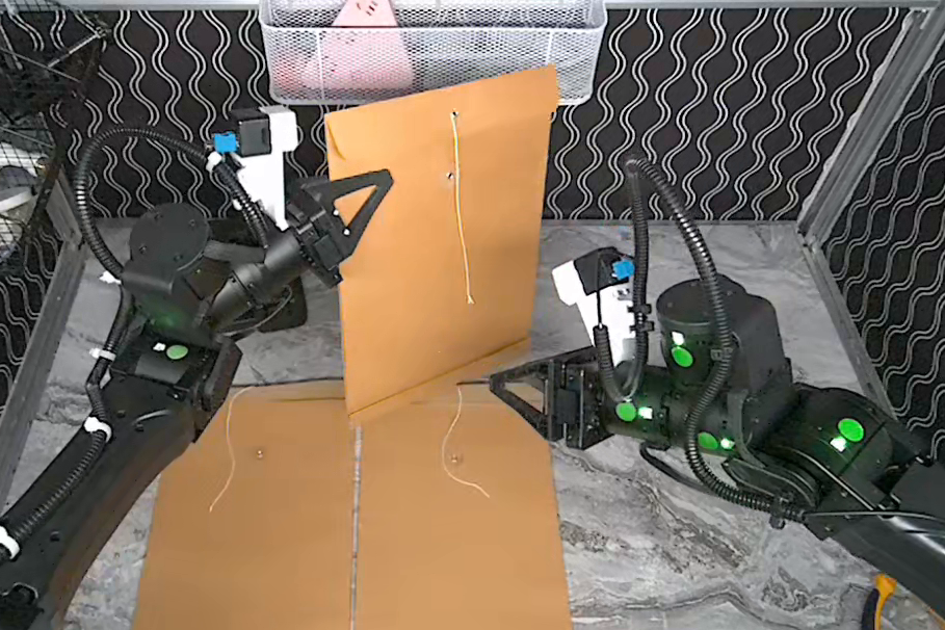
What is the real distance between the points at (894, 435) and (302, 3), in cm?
77.2
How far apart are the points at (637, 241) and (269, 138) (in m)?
0.28
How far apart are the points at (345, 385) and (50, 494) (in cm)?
32.8
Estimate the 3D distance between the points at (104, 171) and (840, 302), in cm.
115.1
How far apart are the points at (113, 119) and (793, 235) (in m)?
1.05
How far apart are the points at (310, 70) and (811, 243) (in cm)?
86.6
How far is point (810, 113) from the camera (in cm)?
110.6
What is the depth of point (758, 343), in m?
0.46
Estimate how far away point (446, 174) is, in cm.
70.0
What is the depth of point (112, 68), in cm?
106.0
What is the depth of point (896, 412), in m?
1.06
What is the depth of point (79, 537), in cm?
55.5
